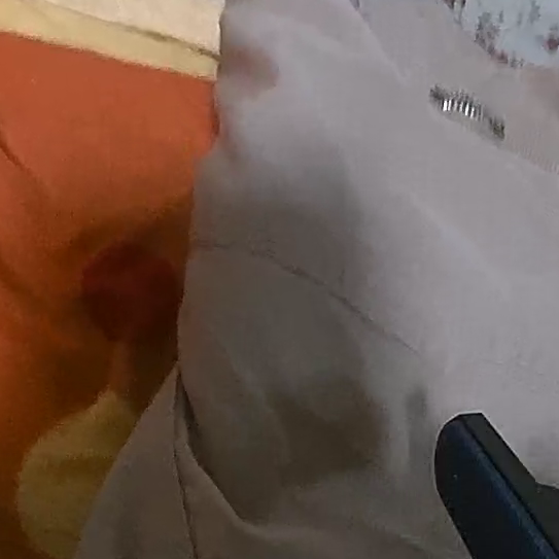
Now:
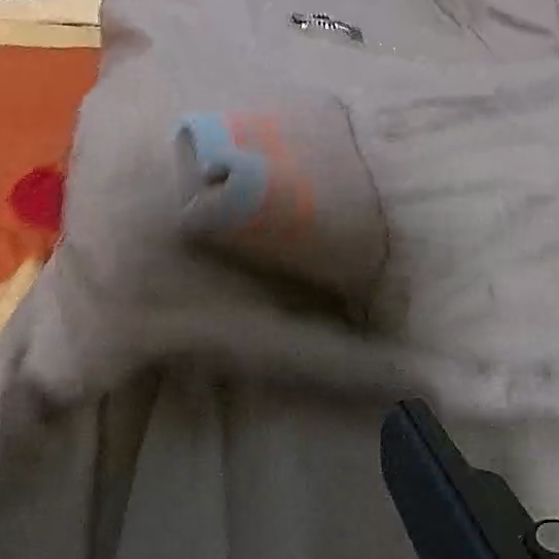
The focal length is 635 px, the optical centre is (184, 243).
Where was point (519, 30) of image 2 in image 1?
out of view
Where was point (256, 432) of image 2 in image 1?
out of view
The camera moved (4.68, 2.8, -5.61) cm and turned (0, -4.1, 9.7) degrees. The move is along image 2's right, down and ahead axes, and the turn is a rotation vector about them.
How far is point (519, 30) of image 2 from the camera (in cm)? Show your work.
Same point in image 1: out of view, so can't triangulate
Depth by eye ≈ 26.3 cm
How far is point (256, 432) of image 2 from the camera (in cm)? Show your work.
Same point in image 1: out of view, so can't triangulate
Depth by eye ≈ 14.6 cm
